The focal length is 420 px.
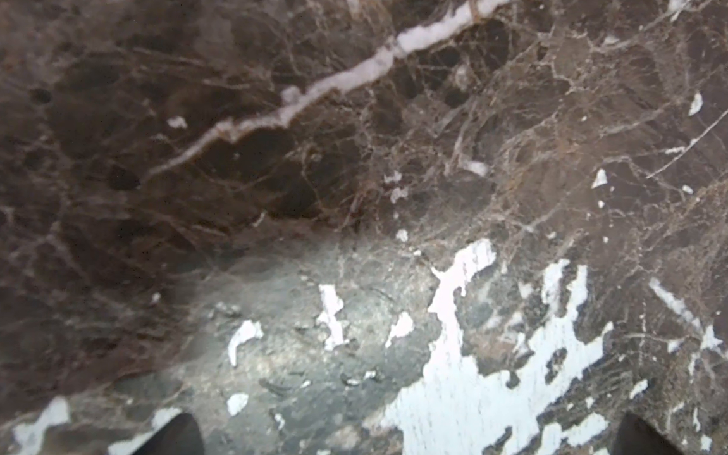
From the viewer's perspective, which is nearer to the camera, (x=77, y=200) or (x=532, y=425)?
(x=77, y=200)

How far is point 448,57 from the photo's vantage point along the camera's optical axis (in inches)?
4.57

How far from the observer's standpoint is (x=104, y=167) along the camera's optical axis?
0.101 metres

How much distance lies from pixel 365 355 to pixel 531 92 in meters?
0.093

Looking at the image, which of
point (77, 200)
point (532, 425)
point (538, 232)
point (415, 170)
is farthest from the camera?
point (532, 425)

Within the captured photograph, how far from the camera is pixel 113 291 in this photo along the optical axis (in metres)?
0.109

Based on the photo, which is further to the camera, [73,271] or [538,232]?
[538,232]

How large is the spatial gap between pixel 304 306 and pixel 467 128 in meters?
0.068

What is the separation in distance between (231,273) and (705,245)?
0.647 ft

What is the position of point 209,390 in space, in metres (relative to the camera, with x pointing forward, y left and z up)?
(0.124, 0.041, -0.041)

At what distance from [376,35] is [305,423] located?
10.8 cm

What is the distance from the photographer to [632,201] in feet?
0.508

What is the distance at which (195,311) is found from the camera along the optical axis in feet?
0.383

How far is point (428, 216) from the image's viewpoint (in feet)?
0.424

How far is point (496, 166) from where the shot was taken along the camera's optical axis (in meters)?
0.131

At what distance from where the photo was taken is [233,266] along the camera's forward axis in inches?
4.56

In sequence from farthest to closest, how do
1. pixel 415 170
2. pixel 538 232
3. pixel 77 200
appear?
pixel 538 232 → pixel 415 170 → pixel 77 200

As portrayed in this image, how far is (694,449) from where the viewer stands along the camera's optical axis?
0.221m

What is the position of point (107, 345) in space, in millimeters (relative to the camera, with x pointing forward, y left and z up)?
(113, 61, -26)

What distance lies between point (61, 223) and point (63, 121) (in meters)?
0.021

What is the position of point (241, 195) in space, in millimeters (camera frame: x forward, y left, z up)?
(111, 30, 8)

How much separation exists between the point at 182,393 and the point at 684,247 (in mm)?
196

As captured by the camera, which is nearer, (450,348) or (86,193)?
(86,193)
